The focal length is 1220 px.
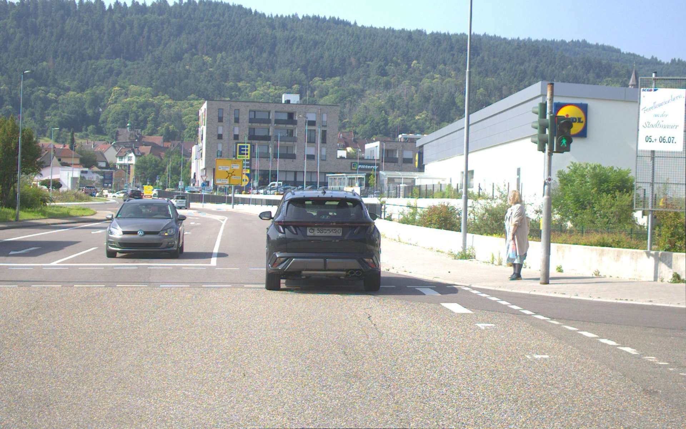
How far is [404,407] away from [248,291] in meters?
10.8

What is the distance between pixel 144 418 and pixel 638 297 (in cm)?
1199

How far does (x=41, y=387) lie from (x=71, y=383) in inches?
9.8

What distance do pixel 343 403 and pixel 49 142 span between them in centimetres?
6754

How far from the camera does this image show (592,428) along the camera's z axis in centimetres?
843

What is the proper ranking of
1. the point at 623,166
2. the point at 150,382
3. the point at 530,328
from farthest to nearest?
the point at 623,166 > the point at 530,328 > the point at 150,382

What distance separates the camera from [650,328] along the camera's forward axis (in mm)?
14968

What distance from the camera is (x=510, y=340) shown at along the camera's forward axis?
13.4m

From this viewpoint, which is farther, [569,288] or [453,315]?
[569,288]

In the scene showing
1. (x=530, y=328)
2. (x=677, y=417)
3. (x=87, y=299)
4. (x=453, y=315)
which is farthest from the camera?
(x=87, y=299)

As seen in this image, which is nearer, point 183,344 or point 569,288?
point 183,344

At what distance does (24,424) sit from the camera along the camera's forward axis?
820 cm

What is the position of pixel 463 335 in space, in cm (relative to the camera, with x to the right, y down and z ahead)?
(139, 141, 1387)

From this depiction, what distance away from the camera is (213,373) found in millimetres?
10672

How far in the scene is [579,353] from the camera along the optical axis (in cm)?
1228

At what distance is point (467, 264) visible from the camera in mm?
27012

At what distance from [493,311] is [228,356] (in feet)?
20.1

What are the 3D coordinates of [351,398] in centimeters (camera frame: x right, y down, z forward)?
(8, 144, 946)

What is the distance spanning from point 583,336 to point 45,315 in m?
6.60

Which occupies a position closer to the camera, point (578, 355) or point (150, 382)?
point (150, 382)

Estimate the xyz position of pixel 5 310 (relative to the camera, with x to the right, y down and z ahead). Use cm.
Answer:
(-435, 130, 1591)

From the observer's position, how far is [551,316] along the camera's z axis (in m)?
16.3

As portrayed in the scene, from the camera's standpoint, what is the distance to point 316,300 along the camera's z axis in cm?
1812
